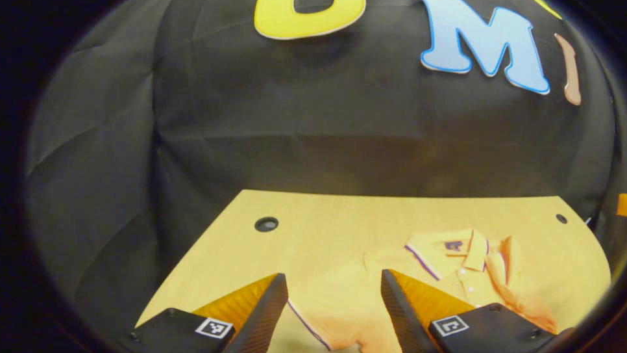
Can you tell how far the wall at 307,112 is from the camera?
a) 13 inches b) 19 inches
b
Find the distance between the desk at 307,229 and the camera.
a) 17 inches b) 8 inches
a
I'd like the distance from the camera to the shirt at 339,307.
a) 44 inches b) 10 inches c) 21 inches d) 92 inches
b
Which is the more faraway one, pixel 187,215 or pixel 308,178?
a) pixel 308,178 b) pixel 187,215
b
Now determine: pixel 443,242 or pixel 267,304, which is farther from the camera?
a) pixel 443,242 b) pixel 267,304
a
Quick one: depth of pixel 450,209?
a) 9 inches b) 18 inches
b
